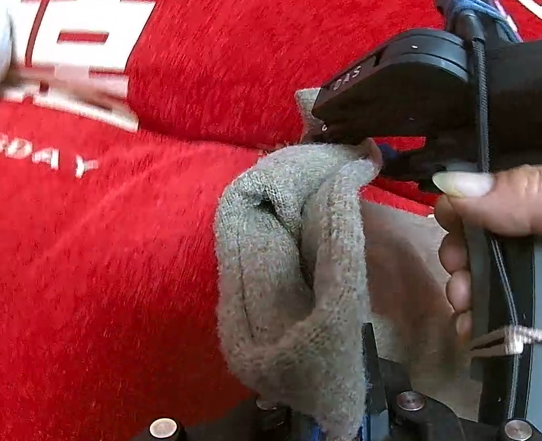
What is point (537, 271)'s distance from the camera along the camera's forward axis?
8.0cm

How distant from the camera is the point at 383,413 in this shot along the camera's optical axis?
7.2 cm

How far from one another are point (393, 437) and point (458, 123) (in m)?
0.11

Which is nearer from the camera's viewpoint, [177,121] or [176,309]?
[176,309]

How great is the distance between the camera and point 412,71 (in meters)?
0.10

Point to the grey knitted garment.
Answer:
[292,277]

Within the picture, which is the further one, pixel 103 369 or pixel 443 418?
pixel 103 369

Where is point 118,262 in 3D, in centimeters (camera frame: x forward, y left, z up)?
(21.9, 10.6, -2.7)

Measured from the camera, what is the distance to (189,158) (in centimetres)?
36.2

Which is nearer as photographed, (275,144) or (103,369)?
(103,369)

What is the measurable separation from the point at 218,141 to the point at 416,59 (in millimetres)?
331

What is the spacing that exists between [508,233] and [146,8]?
41.5 centimetres

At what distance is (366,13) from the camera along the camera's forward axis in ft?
0.96

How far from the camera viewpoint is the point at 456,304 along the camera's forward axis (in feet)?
0.36

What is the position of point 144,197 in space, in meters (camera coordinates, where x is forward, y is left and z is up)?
(0.291, 0.113, 0.021)

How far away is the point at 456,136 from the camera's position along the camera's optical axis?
0.12 m

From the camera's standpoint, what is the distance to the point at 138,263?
0.728 ft
